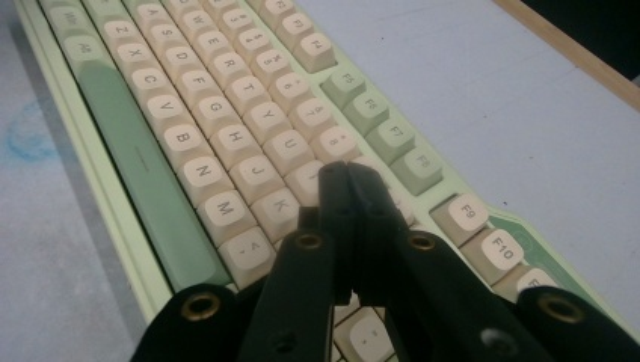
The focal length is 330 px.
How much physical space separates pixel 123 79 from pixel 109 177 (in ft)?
0.17

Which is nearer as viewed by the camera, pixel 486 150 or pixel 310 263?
pixel 310 263

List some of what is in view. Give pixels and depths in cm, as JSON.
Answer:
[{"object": "keyboard", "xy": [187, 113], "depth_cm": 14.7}]

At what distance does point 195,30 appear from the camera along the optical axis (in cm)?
17.3

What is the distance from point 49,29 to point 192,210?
12.9 cm

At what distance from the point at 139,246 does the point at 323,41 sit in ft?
0.44

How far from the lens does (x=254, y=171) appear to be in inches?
5.30

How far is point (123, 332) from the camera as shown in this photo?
0.12 meters

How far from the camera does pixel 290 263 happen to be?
0.07 m

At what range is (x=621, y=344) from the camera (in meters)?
0.05

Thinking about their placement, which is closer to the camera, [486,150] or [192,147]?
[192,147]

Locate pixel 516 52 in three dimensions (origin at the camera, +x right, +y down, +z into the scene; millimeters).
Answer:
(180, -117, 296)

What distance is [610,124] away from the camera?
0.26 m

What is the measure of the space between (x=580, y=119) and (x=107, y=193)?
0.32 metres

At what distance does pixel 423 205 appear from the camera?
145 millimetres

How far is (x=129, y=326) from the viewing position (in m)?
0.12

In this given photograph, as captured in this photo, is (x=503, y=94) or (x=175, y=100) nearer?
(x=175, y=100)

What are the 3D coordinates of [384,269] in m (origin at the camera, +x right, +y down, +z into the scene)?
(0.016, 0.021, 0.079)
